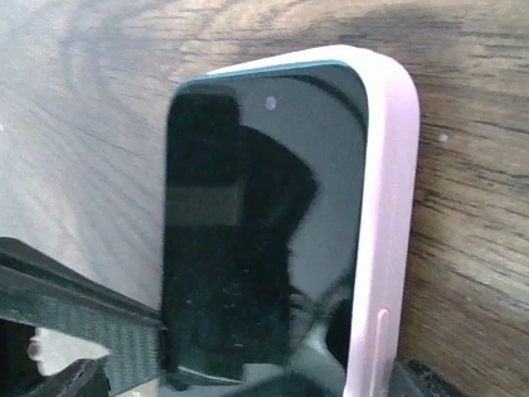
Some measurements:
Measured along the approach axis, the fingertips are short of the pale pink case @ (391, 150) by 0.4in.
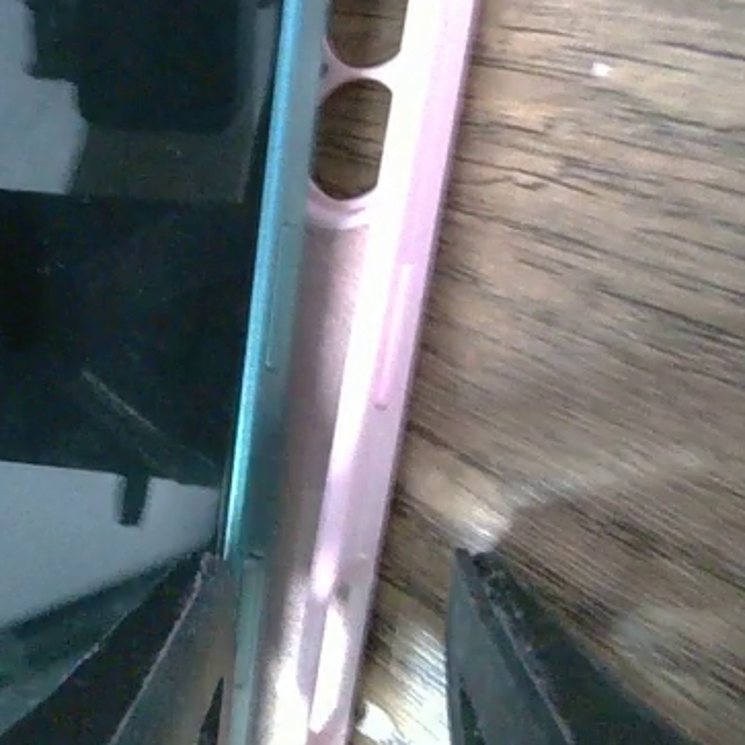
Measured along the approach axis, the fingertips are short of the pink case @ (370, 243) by 0.7in.
